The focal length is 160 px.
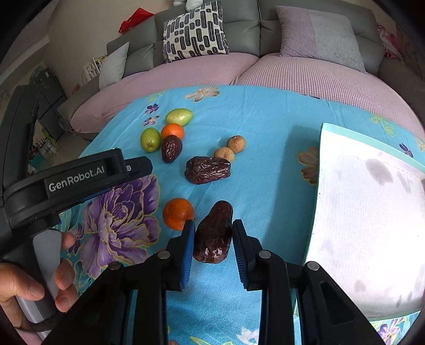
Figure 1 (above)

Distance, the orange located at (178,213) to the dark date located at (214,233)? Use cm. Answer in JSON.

{"result_cm": 5.9}

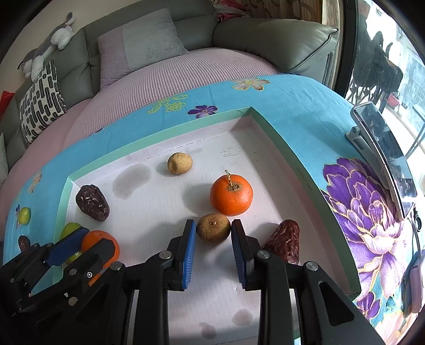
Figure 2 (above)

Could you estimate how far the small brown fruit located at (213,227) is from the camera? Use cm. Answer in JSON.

{"result_cm": 11.8}

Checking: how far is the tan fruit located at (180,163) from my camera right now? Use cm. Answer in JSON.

{"result_cm": 16.5}

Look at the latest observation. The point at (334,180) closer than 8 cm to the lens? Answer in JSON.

{"result": false}

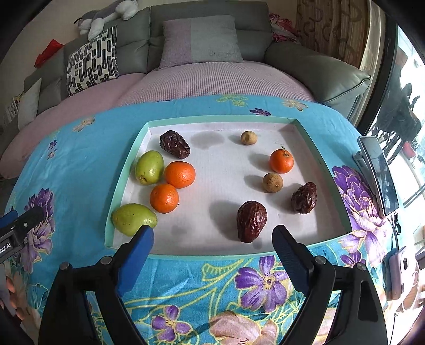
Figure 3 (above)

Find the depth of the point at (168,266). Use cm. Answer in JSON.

{"result_cm": 15.9}

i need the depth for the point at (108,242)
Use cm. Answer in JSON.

{"result_cm": 14.9}

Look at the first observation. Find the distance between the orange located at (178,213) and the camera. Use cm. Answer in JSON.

{"result_cm": 16.3}

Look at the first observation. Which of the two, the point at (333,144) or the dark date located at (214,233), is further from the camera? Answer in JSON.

{"result": "point at (333,144)"}

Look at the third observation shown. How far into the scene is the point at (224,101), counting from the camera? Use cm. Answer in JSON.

{"result_cm": 37.0}

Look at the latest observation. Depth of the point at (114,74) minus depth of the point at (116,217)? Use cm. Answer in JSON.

{"result_cm": 48.1}

